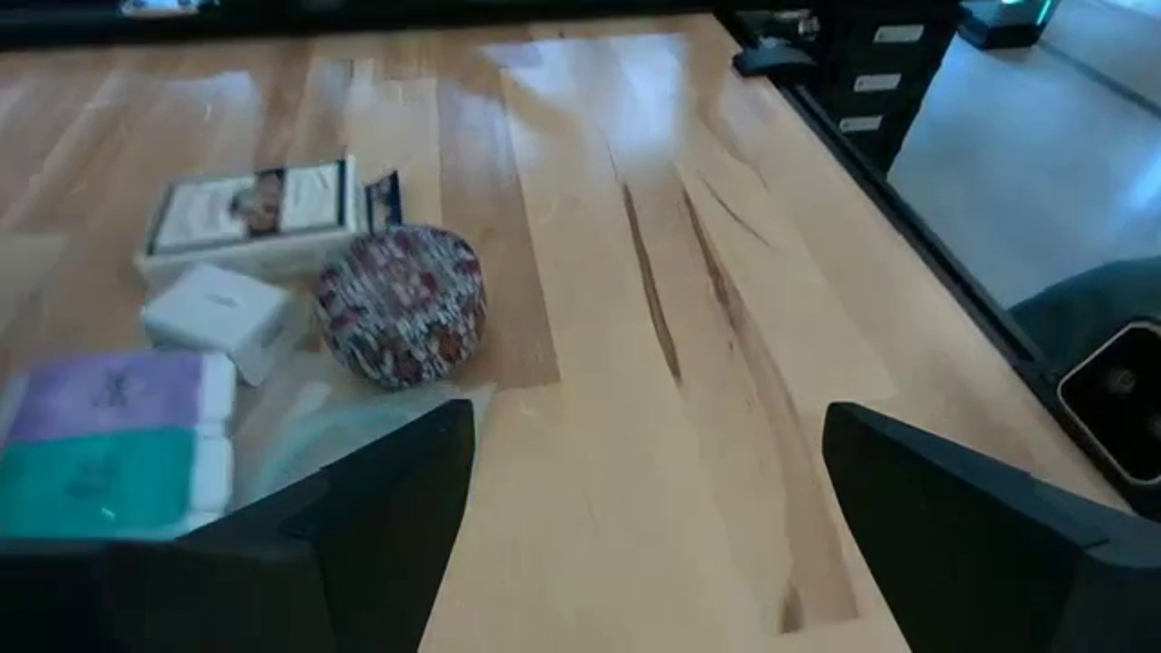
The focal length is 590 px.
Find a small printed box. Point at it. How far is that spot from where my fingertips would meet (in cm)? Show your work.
Where the fingertips would meet: at (640, 434), depth ≈ 11.0 cm
Small printed box: at (227, 314), depth ≈ 22.6 cm
Ahead = object depth − fingertip depth = 22.6 − 11.0 = 11.6 cm
Right of the fingertips ≈ -14.9 cm
Down from the fingertips ≈ -2.6 cm
Total distance = √(ahead² + right² + down²) = √(11.6² + (-14.9)² + (-2.6)²) = 19.1 cm
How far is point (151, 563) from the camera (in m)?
0.039
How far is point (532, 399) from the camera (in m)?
0.233
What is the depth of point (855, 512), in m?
0.089
